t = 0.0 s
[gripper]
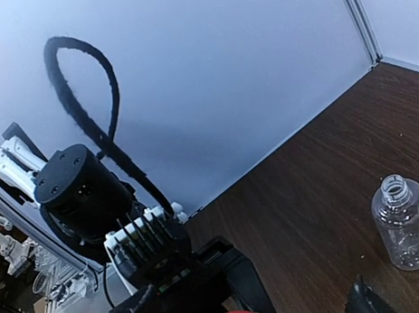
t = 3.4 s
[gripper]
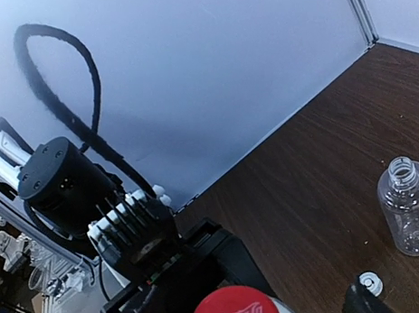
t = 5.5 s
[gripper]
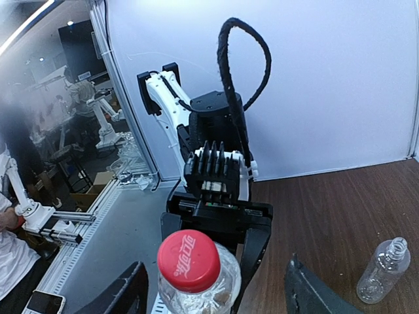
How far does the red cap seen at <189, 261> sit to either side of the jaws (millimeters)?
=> 12 to the left
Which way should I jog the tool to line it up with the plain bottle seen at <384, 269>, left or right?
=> right
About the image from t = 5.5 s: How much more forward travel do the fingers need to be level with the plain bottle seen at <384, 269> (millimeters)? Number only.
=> 89
